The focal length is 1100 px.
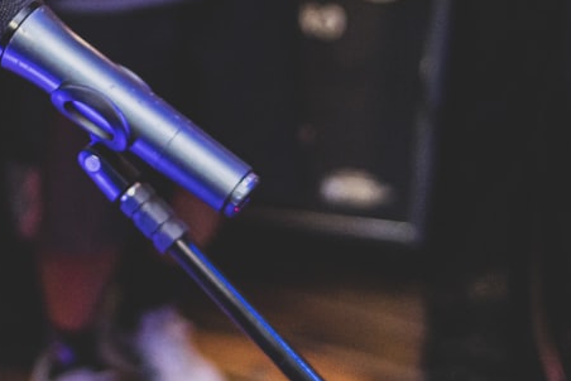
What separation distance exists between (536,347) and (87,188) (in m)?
1.09

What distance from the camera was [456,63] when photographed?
2950 millimetres

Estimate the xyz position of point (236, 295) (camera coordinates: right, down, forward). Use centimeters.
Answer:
(-5, 10, 108)

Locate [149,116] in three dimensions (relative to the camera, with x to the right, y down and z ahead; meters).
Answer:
(-0.13, -0.07, 1.03)

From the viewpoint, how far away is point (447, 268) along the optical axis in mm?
3078

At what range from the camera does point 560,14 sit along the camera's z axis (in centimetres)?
219

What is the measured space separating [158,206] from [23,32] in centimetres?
22

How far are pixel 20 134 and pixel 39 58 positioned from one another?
1438 millimetres

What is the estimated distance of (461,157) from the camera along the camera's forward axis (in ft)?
9.82

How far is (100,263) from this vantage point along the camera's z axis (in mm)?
2435

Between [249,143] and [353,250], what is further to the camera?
[353,250]

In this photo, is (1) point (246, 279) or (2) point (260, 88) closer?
(2) point (260, 88)

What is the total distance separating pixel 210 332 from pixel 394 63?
86 centimetres

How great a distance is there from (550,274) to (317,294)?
0.72 meters

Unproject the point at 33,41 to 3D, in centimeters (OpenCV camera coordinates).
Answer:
(-24, -14, 102)

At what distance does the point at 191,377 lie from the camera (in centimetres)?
267

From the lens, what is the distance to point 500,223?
2.93 m

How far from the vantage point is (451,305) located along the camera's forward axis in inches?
119

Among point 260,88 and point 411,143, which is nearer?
point 260,88

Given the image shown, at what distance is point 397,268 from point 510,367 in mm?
510

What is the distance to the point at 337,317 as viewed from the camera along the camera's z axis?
3017mm
